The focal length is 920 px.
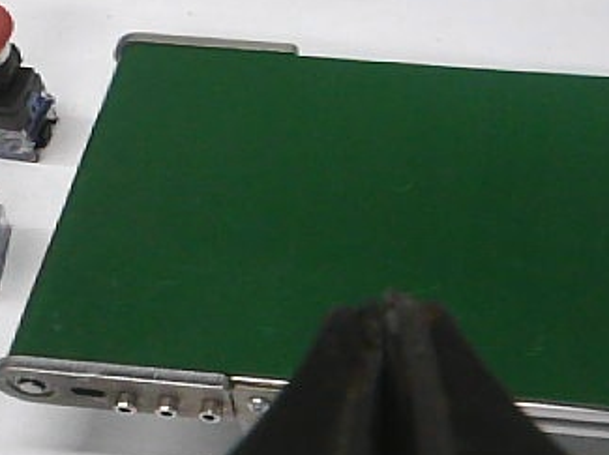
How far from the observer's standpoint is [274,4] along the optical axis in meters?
0.51

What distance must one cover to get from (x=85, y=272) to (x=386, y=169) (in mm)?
118

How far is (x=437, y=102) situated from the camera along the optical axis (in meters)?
0.38

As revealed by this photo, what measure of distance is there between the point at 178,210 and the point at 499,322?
0.415 feet

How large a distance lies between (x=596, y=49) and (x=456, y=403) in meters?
0.44

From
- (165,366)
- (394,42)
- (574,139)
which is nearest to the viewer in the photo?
(165,366)

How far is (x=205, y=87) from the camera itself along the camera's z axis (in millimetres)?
388

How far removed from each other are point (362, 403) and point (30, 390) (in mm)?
264

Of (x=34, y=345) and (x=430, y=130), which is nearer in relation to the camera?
(x=34, y=345)

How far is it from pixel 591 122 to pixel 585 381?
0.378ft

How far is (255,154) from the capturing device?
368 millimetres

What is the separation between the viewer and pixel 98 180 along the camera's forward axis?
36.4cm

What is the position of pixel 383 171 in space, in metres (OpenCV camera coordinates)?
(0.031, -0.022, 0.360)

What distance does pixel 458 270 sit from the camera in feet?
1.09

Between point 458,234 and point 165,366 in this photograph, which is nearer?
point 165,366

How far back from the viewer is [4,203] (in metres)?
0.44

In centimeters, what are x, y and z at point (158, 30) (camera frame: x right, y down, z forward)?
(-7.9, -10.7, 50.4)

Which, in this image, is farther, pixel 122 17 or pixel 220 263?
pixel 122 17

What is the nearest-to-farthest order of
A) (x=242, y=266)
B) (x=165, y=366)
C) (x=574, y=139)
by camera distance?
(x=165, y=366), (x=242, y=266), (x=574, y=139)

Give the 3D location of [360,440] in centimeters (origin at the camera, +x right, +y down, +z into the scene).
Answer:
(0.5, 1.8, 8.1)

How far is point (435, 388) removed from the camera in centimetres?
8.9

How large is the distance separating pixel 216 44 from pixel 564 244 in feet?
0.56

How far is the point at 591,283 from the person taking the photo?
32.6 centimetres
